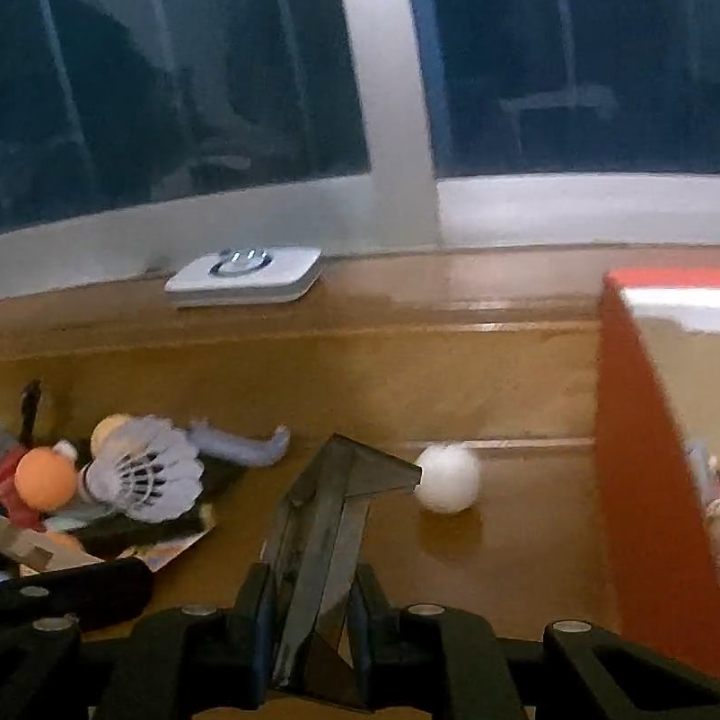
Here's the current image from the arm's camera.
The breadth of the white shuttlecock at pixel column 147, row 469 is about 6.6 centimeters.
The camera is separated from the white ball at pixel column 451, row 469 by 35.5 centimeters.
